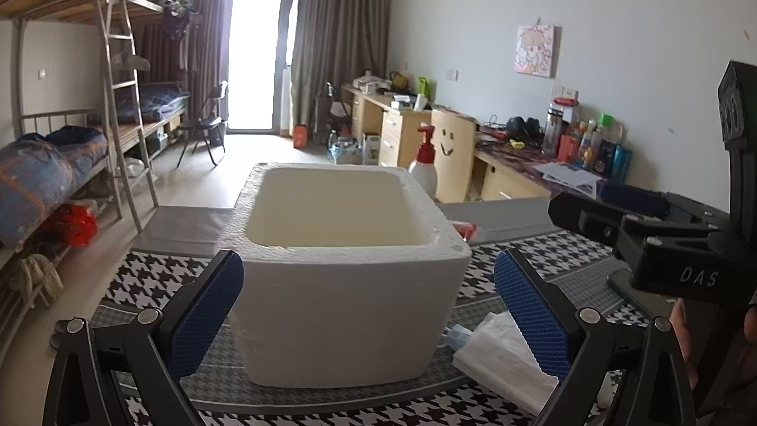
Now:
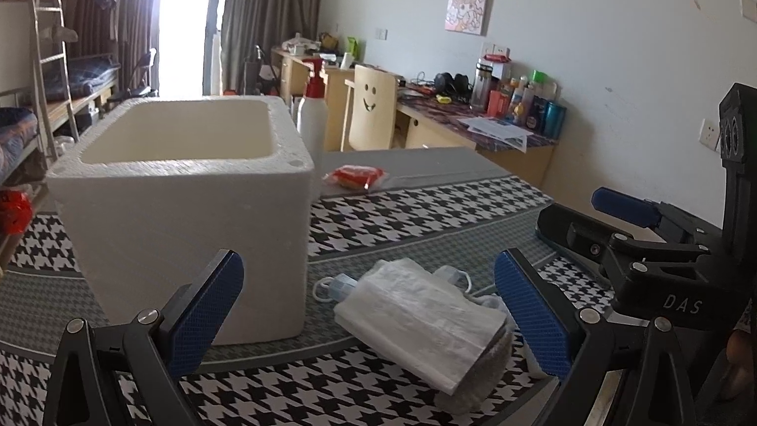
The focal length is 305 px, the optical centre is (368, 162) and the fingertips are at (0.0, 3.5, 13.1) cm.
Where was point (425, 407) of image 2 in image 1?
out of view
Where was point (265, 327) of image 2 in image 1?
[392, 371]
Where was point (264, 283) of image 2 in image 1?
[407, 339]
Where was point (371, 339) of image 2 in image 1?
[486, 379]
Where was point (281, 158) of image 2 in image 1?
[444, 243]
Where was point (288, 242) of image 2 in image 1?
[440, 309]
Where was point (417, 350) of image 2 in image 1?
[521, 385]
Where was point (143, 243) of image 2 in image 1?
[314, 315]
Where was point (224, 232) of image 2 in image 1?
[392, 305]
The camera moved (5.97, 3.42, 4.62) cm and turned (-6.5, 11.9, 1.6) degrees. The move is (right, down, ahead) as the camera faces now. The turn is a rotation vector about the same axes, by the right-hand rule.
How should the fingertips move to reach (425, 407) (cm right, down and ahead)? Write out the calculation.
Match in image 1: out of view, so can't triangulate
Depth ~ 17.1 cm
Right of the camera ~ 4.3 cm
Down from the camera ~ 18.5 cm
From the fingertips = (right, down, depth) - fingertips = (4.3, 18.5, 17.1) - (0.0, 3.5, 13.1) = (4.3, 15.0, 4.0) cm
Would closing now pinch that exact spot? no
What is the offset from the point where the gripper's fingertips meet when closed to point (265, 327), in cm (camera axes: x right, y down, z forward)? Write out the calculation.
Match in image 1: (392, 371)
Lens distortion: too large to triangulate
Depth ~ 19.9 cm
Right of the camera ~ -7.9 cm
Down from the camera ~ 12.7 cm
From the fingertips = (right, down, depth) - fingertips = (-7.9, 12.7, 19.9) - (0.0, 3.5, 13.1) = (-7.9, 9.2, 6.8) cm
Would closing now pinch that exact spot? no
